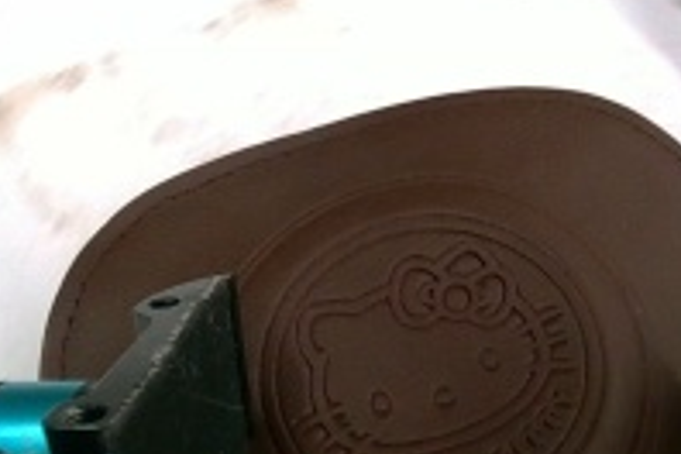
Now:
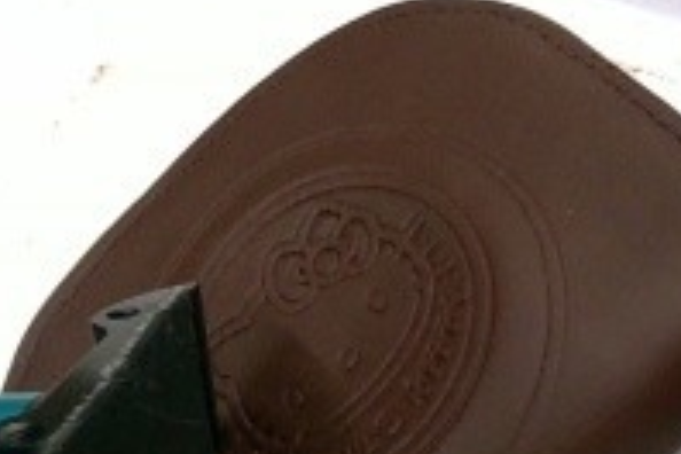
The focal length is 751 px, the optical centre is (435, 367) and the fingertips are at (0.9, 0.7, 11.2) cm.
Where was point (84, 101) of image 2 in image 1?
[235, 33]
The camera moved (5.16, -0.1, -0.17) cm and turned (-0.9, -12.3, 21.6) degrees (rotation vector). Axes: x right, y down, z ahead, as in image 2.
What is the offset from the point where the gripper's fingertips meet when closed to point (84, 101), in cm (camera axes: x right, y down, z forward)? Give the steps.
Same point in image 1: (235, 33)
Lens distortion: small
Corrected for the turn = (235, 33) rotated by (0.9, 12.3, -21.6) degrees = (291, 100)
Parallax in x = 291 - 84 = 207 px
Pixels from centre = 291 - 435 = -144 px
Depth = (focal length * move right - pixels from centre * move ahead) / parallax = (751 * 5.16 - (-144) * (-0.17)) / 207 = (3875.16 - 24.48) / 207 = 3850.68 / 207 = 18.6 cm
Right of the camera = (x - centre x) * depth / focal length = (84 - 435) * 18.6 / 751 = -8.7 cm
Down from the camera = (y - centre y) * depth / focal length = (101 - 367) * 18.6 / 751 = -6.6 cm
Offset = (right, down, depth) - fingertips = (-8.7, -6.6, 18.6) - (0.9, 0.7, 11.2) = (-9.6, -7.3, 7.4) cm
Would closing now pinch that exact spot? no
